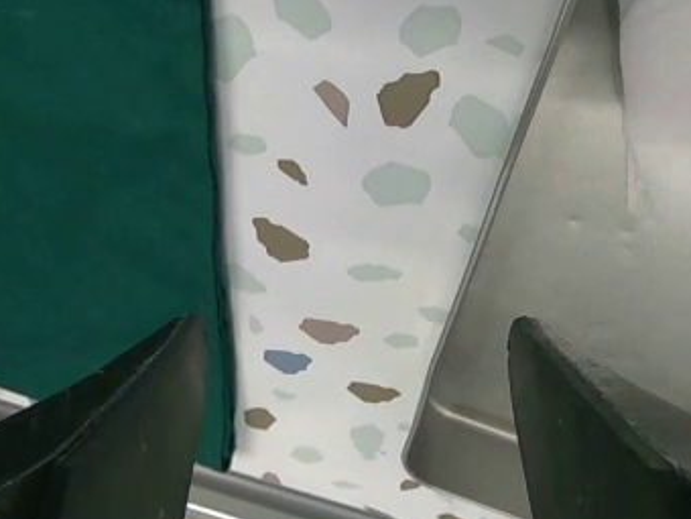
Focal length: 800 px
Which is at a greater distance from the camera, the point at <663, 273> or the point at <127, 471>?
The point at <663, 273> lies farther out.
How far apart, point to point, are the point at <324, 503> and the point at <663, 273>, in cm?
Around 19.7 centimetres, point to point.
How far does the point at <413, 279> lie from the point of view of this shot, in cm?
I'd say 24.0 centimetres.
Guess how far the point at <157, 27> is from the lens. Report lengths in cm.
It's roughly 20.4 centimetres from the lens.
